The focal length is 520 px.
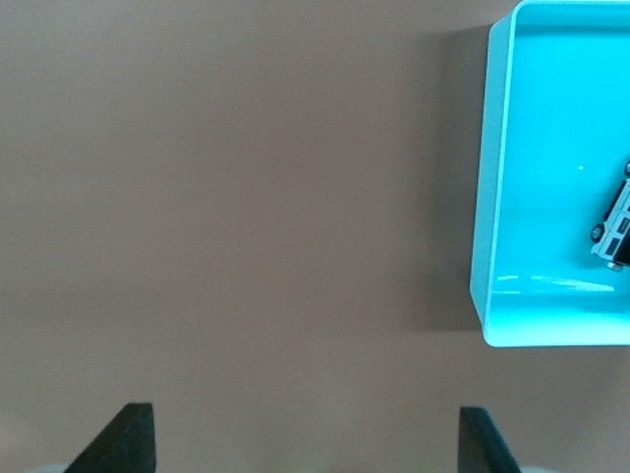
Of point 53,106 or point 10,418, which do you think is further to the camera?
point 10,418

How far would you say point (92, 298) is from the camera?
0.624 metres

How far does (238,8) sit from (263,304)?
0.322 m

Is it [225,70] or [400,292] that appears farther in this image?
[400,292]

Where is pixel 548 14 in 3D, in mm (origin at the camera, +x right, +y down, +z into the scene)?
(215, -205, 461)

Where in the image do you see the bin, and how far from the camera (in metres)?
[492, 200], 0.471 metres

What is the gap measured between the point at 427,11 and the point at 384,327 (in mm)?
352

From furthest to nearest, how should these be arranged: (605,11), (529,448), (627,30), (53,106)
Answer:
(529,448)
(53,106)
(627,30)
(605,11)

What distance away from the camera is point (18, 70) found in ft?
1.794

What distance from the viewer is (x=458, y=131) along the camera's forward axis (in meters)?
0.545

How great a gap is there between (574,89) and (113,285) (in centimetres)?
55.5

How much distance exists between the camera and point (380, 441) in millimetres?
669

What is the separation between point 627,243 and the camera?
0.524 meters

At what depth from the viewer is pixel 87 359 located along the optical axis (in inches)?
25.55

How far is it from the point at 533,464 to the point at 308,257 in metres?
0.414

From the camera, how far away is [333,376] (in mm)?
642

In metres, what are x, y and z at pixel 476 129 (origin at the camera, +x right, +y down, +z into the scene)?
(0.172, -0.114, 0.543)

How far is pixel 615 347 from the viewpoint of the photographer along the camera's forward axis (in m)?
0.616
